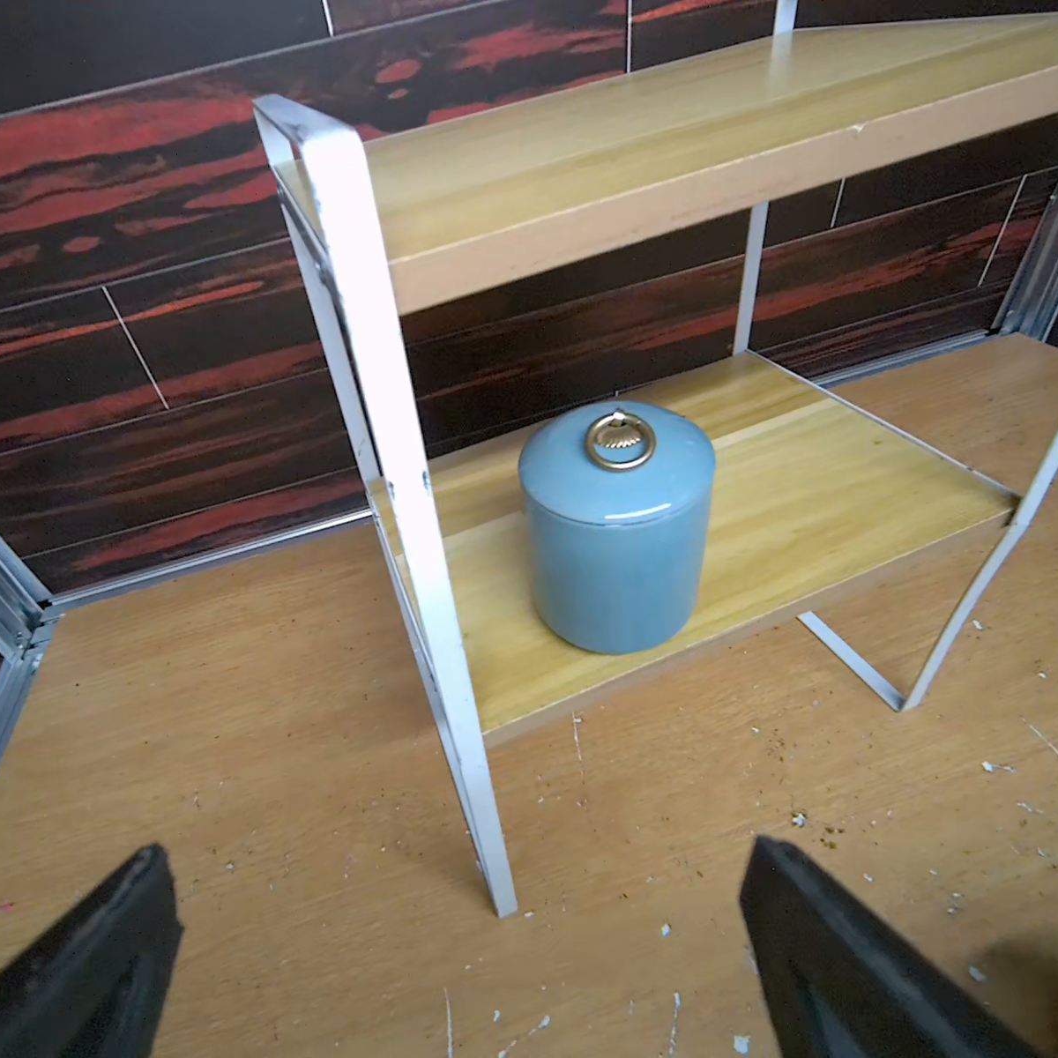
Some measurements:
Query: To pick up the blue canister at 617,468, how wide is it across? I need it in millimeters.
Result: 64 millimeters
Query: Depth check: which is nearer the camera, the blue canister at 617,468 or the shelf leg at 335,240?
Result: the shelf leg
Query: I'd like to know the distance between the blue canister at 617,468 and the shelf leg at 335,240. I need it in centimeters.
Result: 12.5 centimeters
